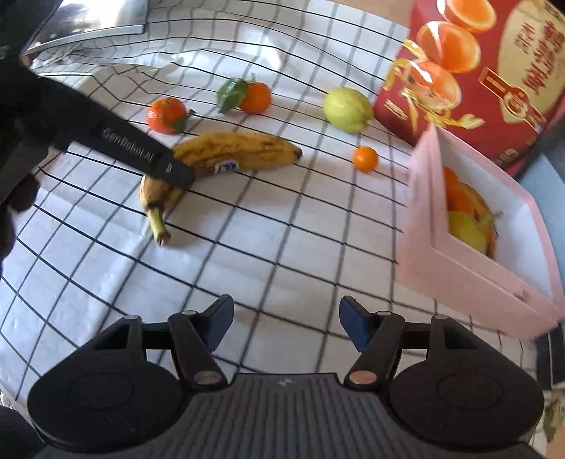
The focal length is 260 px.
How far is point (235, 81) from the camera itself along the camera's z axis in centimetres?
26.8

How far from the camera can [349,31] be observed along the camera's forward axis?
31.8 centimetres

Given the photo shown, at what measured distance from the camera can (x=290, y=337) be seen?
0.16 metres

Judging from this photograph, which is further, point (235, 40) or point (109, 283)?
point (235, 40)

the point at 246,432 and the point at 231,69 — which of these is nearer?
the point at 246,432

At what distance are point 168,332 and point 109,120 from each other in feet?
0.31

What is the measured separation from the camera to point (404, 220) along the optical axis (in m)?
0.25

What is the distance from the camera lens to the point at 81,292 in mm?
145

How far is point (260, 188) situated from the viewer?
233 millimetres

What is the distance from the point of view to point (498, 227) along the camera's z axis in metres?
0.28

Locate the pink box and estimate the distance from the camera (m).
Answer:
[470, 261], 0.155 m

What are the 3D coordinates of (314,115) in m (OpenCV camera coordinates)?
(0.039, -0.167, 0.334)

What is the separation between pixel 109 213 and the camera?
0.19m

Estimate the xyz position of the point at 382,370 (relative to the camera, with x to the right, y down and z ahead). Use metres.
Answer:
(0.025, 0.034, 0.058)

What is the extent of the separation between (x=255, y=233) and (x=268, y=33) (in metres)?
0.33

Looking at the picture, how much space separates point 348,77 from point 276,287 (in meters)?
0.35

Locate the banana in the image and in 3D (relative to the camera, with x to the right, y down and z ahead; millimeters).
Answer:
[244,150], at (-36, -75, 218)

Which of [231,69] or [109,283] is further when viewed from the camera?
[231,69]

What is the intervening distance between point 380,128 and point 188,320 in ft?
1.24
